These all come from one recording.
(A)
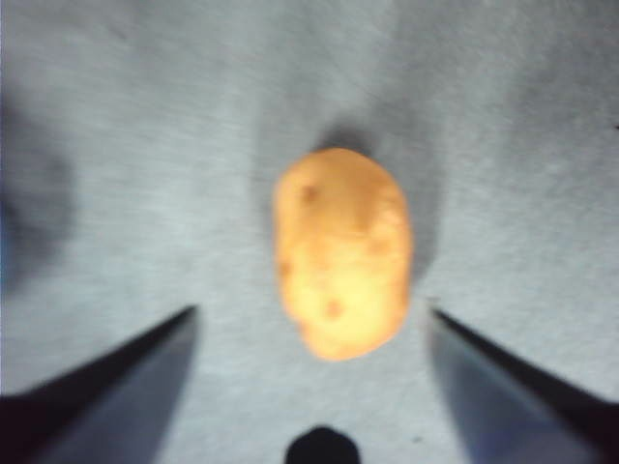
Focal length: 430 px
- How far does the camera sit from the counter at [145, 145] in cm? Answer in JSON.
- {"estimate_cm": 23.9}
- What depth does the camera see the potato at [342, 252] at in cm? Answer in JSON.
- {"estimate_cm": 16.9}
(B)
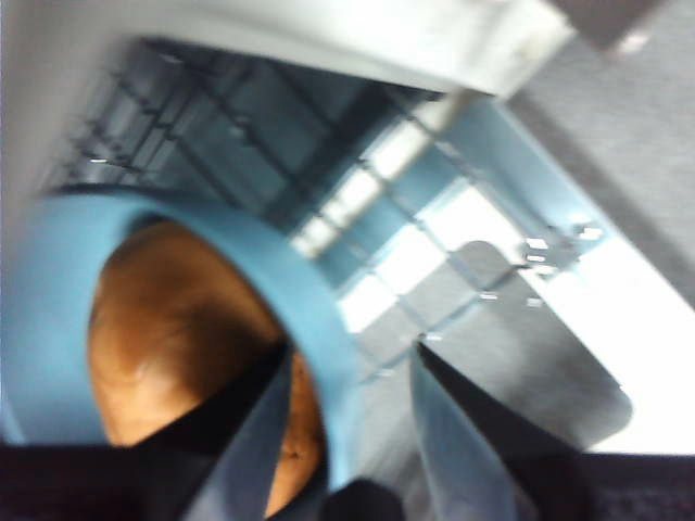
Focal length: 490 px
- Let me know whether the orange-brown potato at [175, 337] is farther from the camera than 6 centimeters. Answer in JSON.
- {"estimate": true}
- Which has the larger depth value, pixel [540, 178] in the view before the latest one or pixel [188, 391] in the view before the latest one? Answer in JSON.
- {"estimate": "pixel [188, 391] in the view before the latest one"}
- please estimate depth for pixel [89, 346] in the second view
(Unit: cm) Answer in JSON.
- {"estimate_cm": 12.6}
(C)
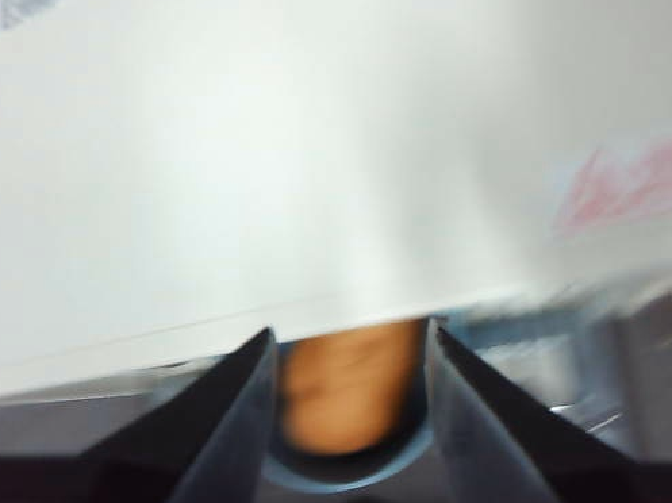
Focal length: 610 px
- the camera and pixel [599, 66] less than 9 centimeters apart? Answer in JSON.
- {"estimate": false}
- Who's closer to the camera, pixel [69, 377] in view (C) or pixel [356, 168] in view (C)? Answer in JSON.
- {"estimate": "pixel [356, 168] in view (C)"}
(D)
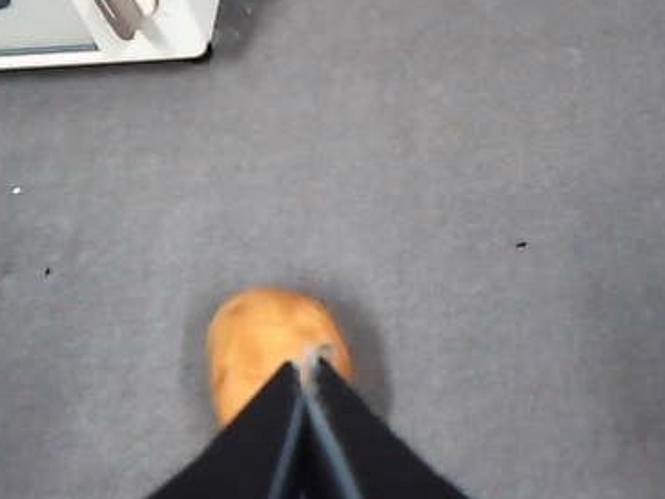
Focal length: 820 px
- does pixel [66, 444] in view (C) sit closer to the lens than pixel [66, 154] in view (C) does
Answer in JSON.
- {"estimate": false}
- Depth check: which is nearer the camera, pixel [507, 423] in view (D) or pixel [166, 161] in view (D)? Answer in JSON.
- {"estimate": "pixel [507, 423] in view (D)"}
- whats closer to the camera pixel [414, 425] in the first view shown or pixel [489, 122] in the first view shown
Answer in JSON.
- {"estimate": "pixel [489, 122] in the first view shown"}
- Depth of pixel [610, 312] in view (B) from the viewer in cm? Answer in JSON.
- {"estimate_cm": 19.1}
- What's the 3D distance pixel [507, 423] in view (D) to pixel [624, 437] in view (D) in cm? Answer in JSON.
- {"estimate_cm": 4.8}
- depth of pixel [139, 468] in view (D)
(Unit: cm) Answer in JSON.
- {"estimate_cm": 37.8}
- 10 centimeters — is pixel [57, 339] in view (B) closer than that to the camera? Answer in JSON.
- {"estimate": false}
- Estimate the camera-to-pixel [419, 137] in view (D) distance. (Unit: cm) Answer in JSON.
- {"estimate_cm": 44.5}
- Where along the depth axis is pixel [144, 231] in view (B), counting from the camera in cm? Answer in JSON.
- {"estimate_cm": 13.0}
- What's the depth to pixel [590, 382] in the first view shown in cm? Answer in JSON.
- {"estimate_cm": 22.9}
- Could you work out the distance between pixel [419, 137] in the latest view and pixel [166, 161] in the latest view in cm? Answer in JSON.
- {"estimate_cm": 14.4}
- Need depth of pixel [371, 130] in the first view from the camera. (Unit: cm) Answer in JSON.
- {"estimate_cm": 22.0}
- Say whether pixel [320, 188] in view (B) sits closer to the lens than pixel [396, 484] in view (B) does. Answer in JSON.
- {"estimate": true}
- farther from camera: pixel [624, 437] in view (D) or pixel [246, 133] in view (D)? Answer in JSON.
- {"estimate": "pixel [246, 133] in view (D)"}
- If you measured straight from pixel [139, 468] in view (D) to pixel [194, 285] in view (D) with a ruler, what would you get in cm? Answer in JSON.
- {"estimate_cm": 9.5}
